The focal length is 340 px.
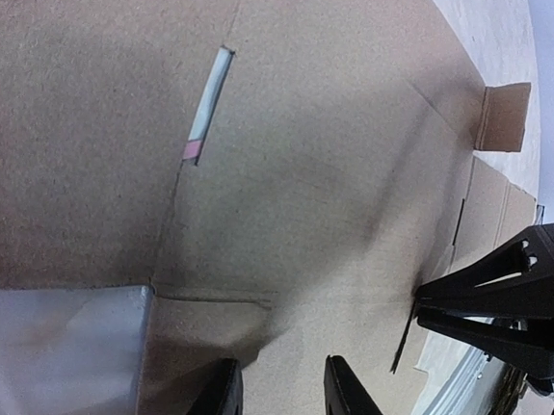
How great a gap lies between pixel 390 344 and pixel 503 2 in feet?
1.026

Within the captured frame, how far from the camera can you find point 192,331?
0.087 metres

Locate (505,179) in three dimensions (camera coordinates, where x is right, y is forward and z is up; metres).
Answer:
(0.201, 0.253, 0.024)

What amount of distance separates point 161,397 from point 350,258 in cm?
8.1

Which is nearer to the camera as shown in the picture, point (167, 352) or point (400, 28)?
point (167, 352)

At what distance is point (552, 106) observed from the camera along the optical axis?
0.394 m

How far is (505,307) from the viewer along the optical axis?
12.7cm

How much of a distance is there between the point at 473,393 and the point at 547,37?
1.735 ft

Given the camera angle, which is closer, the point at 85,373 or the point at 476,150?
the point at 85,373

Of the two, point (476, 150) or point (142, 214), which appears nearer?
point (142, 214)

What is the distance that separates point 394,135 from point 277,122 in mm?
60

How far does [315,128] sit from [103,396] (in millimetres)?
100

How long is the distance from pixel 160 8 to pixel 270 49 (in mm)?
33

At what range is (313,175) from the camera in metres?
0.105

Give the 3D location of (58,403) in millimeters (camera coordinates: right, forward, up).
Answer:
(-57, 66, -51)

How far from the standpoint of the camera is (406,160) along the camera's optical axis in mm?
138

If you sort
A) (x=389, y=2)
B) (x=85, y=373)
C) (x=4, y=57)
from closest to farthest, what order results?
(x=4, y=57), (x=85, y=373), (x=389, y=2)

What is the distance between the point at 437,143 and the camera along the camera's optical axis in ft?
0.512

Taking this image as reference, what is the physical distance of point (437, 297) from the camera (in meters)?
0.156

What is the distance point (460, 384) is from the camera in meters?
0.308

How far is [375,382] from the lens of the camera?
0.161 metres

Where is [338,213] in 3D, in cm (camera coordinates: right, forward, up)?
(2.1, 11.5, -0.2)

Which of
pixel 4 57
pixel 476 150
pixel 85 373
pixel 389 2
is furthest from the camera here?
pixel 476 150
